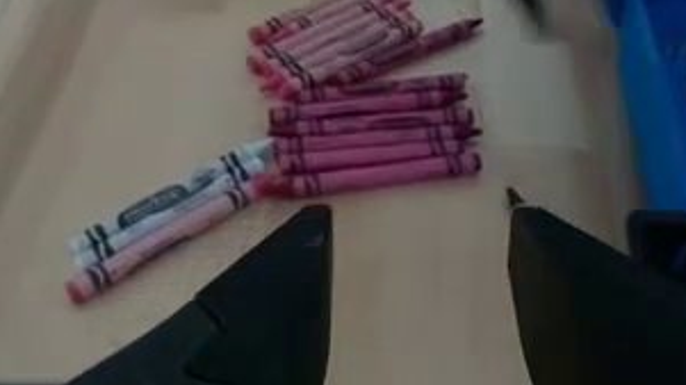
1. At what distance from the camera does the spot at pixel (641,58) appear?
Roughly 29 cm.
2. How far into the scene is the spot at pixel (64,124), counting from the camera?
Roughly 33 cm.
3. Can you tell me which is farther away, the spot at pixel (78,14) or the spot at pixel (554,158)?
The more distant is the spot at pixel (78,14).
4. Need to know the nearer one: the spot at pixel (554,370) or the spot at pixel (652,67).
The spot at pixel (554,370) is nearer the lens.
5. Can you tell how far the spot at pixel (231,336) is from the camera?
About 7 cm from the camera.
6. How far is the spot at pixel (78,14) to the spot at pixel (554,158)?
Best guess: 25 cm.
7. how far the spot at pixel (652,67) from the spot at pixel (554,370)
Just about 22 cm.
